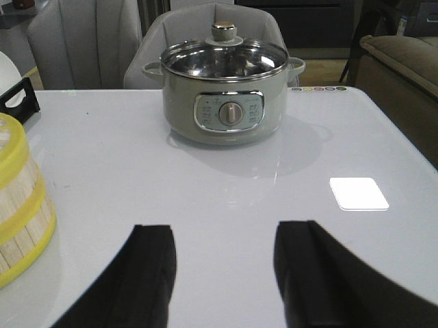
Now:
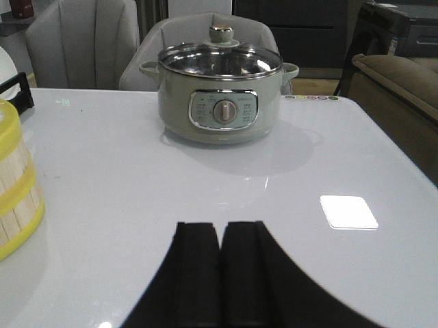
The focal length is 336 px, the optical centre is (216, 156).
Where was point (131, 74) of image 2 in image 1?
[134, 74]
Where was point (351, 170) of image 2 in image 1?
[361, 167]
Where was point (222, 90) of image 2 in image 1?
[227, 92]
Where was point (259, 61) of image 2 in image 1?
[263, 58]
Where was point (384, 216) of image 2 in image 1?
[396, 217]
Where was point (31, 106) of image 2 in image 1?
[37, 110]
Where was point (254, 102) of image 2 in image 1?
[260, 103]
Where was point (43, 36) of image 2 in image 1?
[45, 32]
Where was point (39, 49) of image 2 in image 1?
[41, 46]
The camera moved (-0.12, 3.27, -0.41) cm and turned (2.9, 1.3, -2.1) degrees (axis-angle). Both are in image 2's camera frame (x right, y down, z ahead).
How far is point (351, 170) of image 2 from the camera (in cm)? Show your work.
Same point in image 1: (361, 167)
Lens distortion: small
With the camera's turn undone = (361, 167) rotated by (-2.9, -1.3, 2.1) degrees = (352, 189)
Disparity in y = 189 - 170 = 19 px
Pixels from centre = 189 - 156 = 33 px
Depth = (focal length * move down - pixels from centre * move ahead) / disparity = (336 * 3.27 - 33 * (-0.41)) / 19 = (1098.72 - (-13.53)) / 19 = 1112.25 / 19 = 58.5 cm
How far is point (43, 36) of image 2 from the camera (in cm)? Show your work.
Same point in image 1: (45, 32)
Lens distortion: small
With the camera's turn undone = (45, 32) rotated by (-2.9, -1.3, 2.1) degrees = (43, 43)
Disparity in y = 43 - 36 = 7 px, too small to triangulate
Estimated depth ~ 137.0 cm
